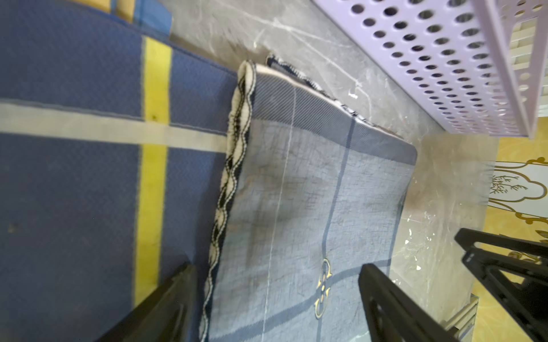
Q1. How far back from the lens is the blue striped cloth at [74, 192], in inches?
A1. I'd estimate 2.7 in.

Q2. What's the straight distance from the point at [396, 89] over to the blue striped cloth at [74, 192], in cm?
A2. About 26.5 cm, straight-line.

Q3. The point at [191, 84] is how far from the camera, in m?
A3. Somewhere near 0.084 m.

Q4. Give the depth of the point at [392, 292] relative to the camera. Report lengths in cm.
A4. Close to 7.1 cm.

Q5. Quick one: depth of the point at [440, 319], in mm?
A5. Close to 385 mm.

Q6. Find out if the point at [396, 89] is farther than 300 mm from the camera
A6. No

